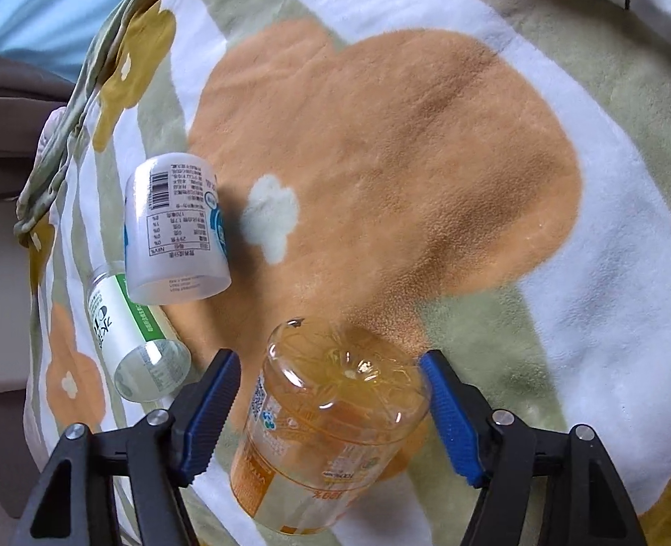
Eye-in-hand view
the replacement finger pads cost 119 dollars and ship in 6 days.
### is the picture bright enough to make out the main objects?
yes, it's well lit

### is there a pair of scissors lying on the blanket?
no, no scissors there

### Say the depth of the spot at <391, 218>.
about 11.9 centimetres

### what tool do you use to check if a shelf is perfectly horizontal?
a spirit level

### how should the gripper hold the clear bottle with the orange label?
close the fingers gently around its sides so the thin plastic doesn't get crushed.

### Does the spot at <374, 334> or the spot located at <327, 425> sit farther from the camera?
the spot at <374, 334>

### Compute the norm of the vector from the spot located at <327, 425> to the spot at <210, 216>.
about 11.9 centimetres

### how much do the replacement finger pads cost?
the replacement finger pads cost 119 dollars.

